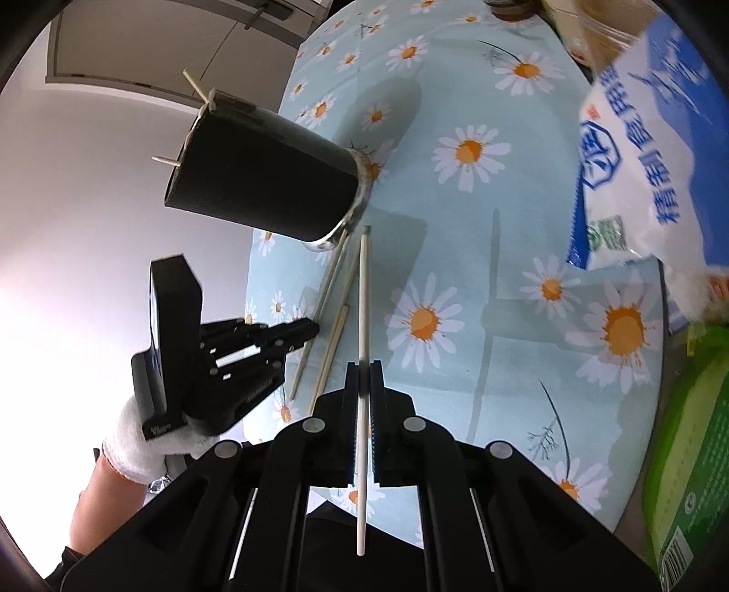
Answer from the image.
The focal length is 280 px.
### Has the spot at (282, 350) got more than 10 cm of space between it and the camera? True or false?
true

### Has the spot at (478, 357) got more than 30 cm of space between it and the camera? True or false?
false

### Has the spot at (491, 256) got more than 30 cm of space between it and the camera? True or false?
false

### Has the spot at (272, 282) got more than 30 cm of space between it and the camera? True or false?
true

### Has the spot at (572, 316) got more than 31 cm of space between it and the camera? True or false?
false

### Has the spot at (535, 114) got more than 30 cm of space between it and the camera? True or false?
false

